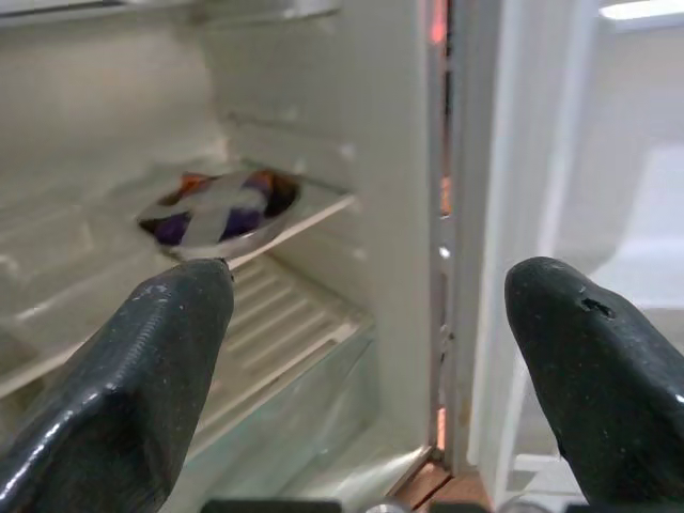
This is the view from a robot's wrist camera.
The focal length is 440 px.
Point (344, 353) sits 0.561 m from the camera.
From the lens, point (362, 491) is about 0.618 m away.
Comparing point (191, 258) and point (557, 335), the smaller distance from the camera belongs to point (557, 335).
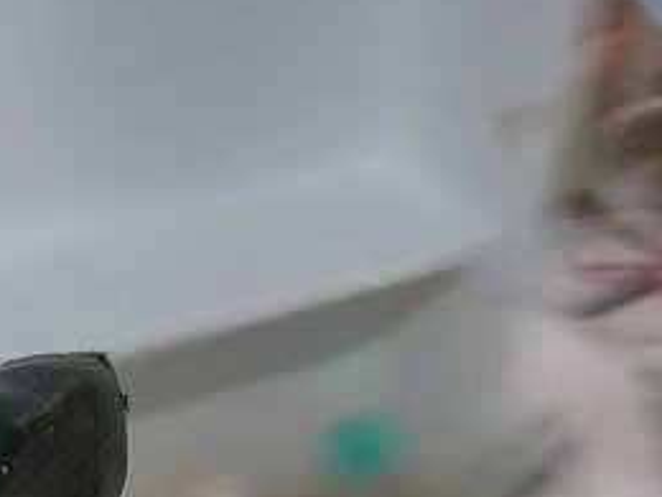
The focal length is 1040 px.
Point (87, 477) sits 0.091 m from the camera.
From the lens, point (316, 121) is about 0.480 m away.
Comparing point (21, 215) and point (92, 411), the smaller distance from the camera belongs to point (92, 411).
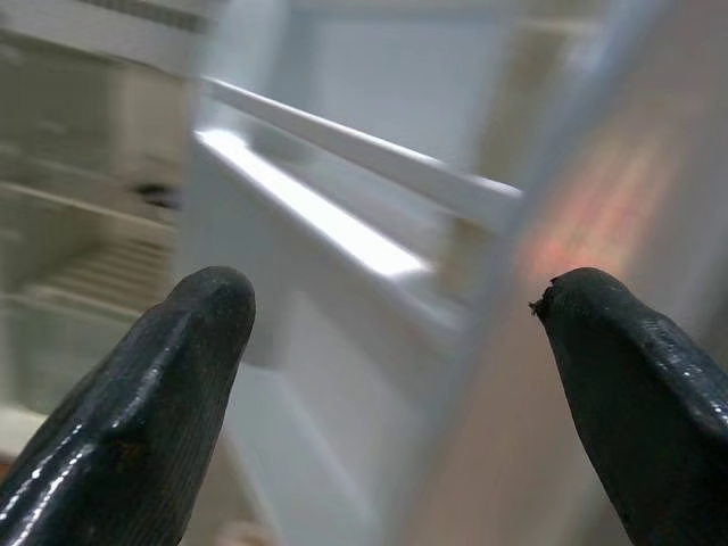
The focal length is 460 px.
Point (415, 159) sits 0.173 m from the camera.
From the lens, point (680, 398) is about 0.061 m away.
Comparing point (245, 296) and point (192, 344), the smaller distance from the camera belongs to point (192, 344).
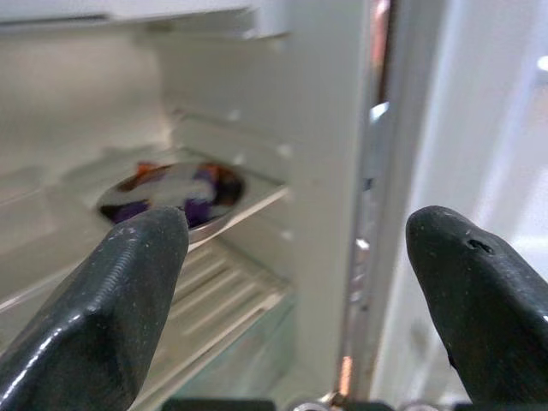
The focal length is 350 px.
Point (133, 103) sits 0.524 m from the camera.
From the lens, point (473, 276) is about 0.071 m away.
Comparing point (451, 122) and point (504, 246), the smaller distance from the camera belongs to point (504, 246).
